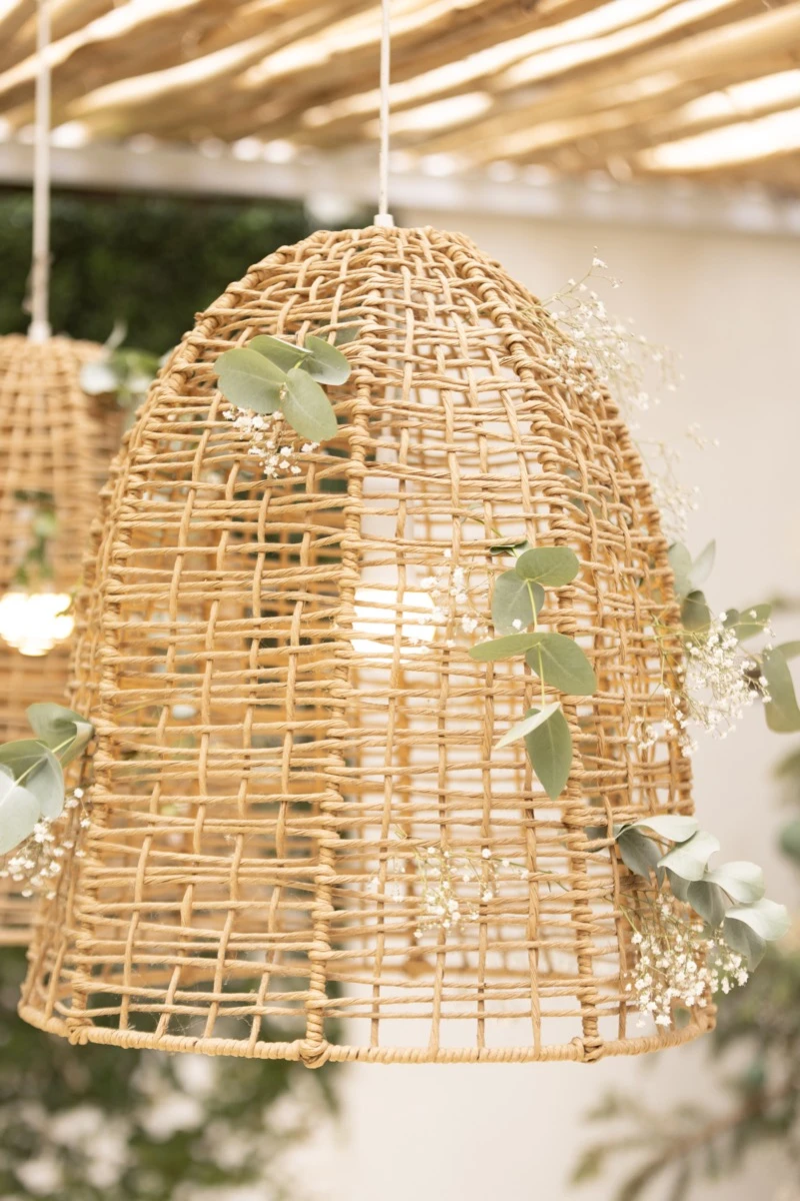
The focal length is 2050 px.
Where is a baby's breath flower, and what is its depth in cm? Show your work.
Location: (677, 962)
Opposite edges: (626, 914), (708, 1002)
Size in the image = √((708 - 626)² + (1002 - 914)²) = 120 px
Physical size ≈ 7.4 cm
Depth = focal length × physical size / size in the image = 2050 × 7.4 / 120 = 126.4 cm
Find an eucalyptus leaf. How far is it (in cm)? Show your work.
Location: (551, 753)
Opposite edges: (552, 800), (555, 708)
Size in the image = √((555 - 552)² + (800 - 708)²) = 92 px
Physical size ≈ 5.3 cm
Depth = focal length × physical size / size in the image = 2050 × 5.3 / 92 = 118.1 cm
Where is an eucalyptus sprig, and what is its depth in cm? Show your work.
Location: (539, 655)
Opposite edges: (524, 541), (553, 799)
Size in the image = √((553 - 524)² + (799 - 541)²) = 260 px
Physical size ≈ 15.0 cm
Depth = focal length × physical size / size in the image = 2050 × 15.0 / 260 = 118.3 cm
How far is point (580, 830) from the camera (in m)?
1.23
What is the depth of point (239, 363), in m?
1.24
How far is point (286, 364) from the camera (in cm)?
126.8
